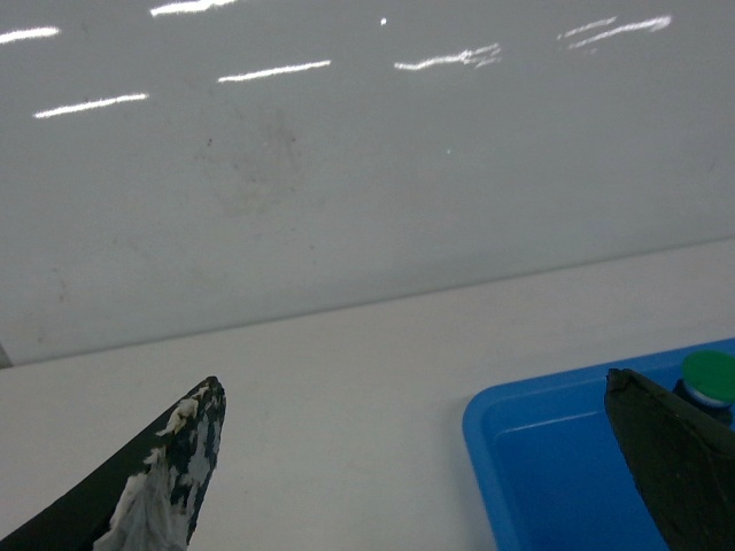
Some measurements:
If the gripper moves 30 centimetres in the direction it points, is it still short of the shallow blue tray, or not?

no

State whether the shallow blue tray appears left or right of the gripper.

right

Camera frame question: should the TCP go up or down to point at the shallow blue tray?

down

